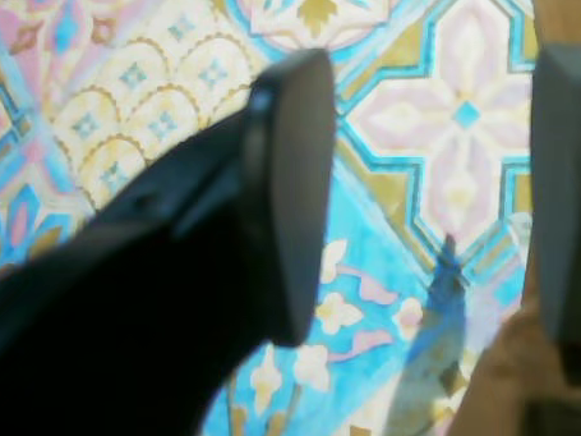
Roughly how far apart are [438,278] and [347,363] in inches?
1.57

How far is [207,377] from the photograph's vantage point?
0.095 metres

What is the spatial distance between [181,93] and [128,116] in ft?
0.084

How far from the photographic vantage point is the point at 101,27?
312 mm

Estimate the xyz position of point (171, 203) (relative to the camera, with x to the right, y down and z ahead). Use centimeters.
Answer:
(-1.3, -0.2, 8.6)

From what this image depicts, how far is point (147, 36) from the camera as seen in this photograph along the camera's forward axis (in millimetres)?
297

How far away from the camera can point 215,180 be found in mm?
90

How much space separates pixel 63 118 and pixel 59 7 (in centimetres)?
5.4

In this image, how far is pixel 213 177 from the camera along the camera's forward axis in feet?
0.296

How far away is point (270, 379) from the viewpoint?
0.797ft

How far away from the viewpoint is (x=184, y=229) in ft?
0.276

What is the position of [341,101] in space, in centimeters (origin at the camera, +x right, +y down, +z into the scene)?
(1.8, -4.1, 24.5)

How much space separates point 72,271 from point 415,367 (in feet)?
0.515

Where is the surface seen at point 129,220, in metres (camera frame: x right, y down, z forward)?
(-0.017, 0.000, 0.084)

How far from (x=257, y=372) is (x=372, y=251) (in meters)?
0.056

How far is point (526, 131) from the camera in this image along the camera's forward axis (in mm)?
208

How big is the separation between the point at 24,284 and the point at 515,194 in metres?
0.163

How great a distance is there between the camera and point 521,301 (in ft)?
0.637
